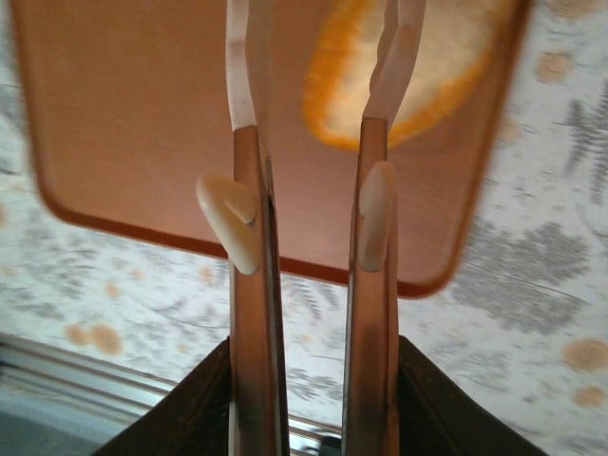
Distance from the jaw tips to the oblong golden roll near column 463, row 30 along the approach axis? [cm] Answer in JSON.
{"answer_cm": 13.3}

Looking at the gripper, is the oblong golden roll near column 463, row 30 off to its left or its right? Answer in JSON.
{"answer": "right"}

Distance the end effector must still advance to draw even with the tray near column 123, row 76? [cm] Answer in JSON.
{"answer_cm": 24.6}

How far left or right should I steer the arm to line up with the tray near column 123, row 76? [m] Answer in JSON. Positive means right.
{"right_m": -0.148}

